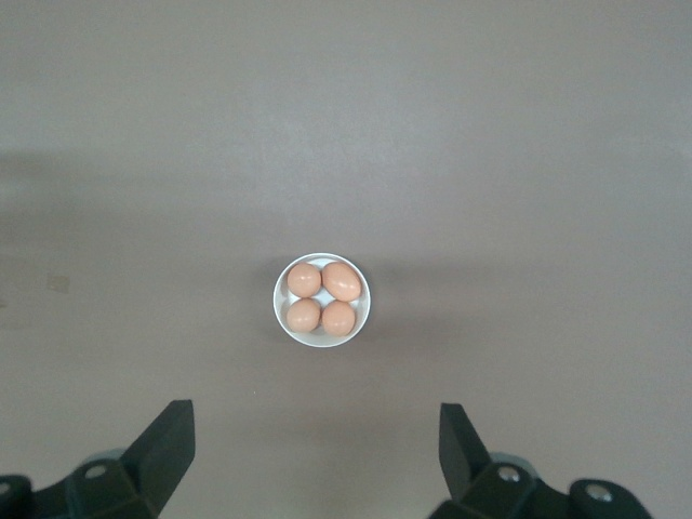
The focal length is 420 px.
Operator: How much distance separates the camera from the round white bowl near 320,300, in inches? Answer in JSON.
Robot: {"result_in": 21.6}
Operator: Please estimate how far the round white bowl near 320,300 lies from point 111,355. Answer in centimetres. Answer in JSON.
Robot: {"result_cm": 30.3}
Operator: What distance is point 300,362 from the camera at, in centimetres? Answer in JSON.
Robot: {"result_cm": 57.7}
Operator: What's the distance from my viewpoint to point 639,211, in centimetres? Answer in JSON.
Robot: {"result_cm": 54.6}
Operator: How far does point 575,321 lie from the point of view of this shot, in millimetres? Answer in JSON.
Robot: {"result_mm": 568}
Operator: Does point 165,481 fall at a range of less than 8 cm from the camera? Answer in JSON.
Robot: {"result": false}
